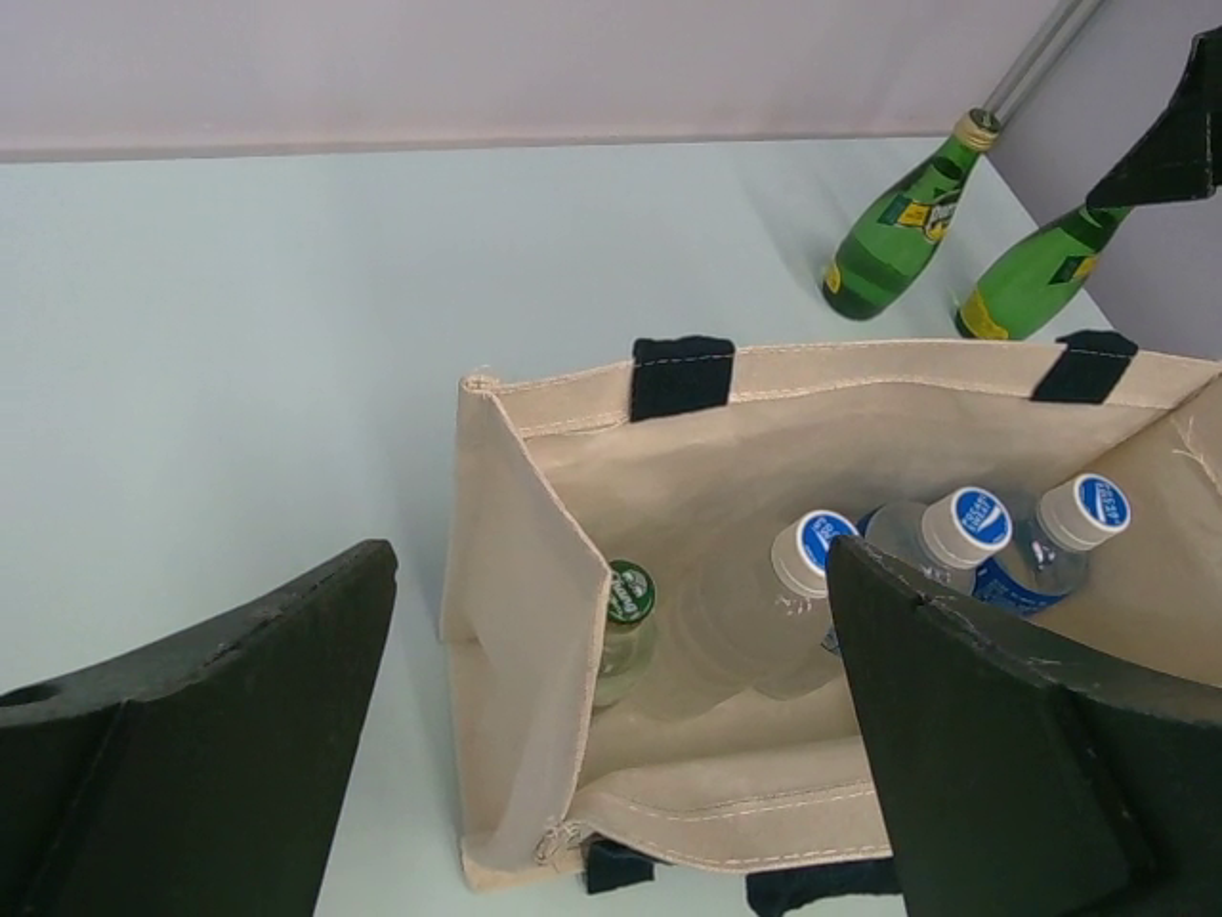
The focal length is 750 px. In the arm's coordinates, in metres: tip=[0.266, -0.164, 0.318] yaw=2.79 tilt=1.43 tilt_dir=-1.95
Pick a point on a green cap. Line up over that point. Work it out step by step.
Green cap: pixel (634, 593)
Where the gripper would land: (485, 774)
Offset right in the picture ≈ 0.042 m
Offset up in the picture ≈ 0.048 m
Picture right, in the arm's axes = (cos(yaw), sin(yaw)) = (cos(2.79), sin(2.79)) = (-0.939, 0.344)
Picture up, in the arm's axes = (-sin(yaw), cos(yaw)) = (-0.344, -0.939)
Move = offset right × picture right + offset up × picture up = 0.042 × (-0.939, 0.344) + 0.048 × (-0.344, -0.939) = (-0.056, -0.031) m
Target = tip + move = (0.266, -0.164) + (-0.056, -0.031) = (0.210, -0.195) m
Length of the move = √((-0.056)² + (-0.031)²) = 0.064 m
Lined up to begin with (within 0.02 m)? 0.064 ≥ 0.02, so no
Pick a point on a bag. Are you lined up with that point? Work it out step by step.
Bag: pixel (659, 453)
Where the gripper would land: (485, 774)
Offset right in the picture ≈ 0.042 m
Offset up in the picture ≈ 0.090 m
Picture right, in the arm's axes = (cos(yaw), sin(yaw)) = (cos(2.79), sin(2.79)) = (-0.939, 0.344)
Picture up, in the arm's axes = (-sin(yaw), cos(yaw)) = (-0.344, -0.939)
Move = offset right × picture right + offset up × picture up = 0.042 × (-0.939, 0.344) + 0.090 × (-0.344, -0.939) = (-0.070, -0.070) m
Target = tip + move = (0.266, -0.164) + (-0.070, -0.070) = (0.196, -0.234) m
Length of the move = √((-0.070)² + (-0.070)²) = 0.099 m
Lined up (within 0.02 m)? 0.099 ≥ 0.02, so no
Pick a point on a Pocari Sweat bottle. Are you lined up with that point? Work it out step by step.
Pocari Sweat bottle: pixel (1079, 514)
Where the gripper would land: (485, 774)
Offset right in the picture ≈ 0.239 m
Offset up in the picture ≈ 0.090 m
Picture right, in the arm's axes = (cos(yaw), sin(yaw)) = (cos(2.79), sin(2.79)) = (-0.939, 0.344)
Picture up, in the arm's axes = (-sin(yaw), cos(yaw)) = (-0.344, -0.939)
Move = offset right × picture right + offset up × picture up = 0.239 × (-0.939, 0.344) + 0.090 × (-0.344, -0.939) = (-0.255, -0.002) m
Target = tip + move = (0.266, -0.164) + (-0.255, -0.002) = (0.011, -0.166) m
Length of the move = √((-0.255)² + (-0.002)²) = 0.255 m
Lined up (within 0.02 m)? 0.255 ≥ 0.02, so no
